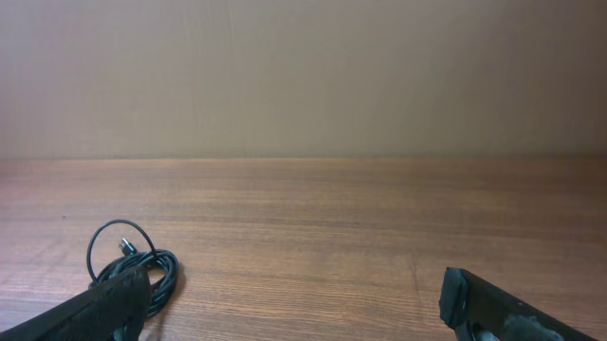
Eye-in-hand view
the small plug lateral side:
left
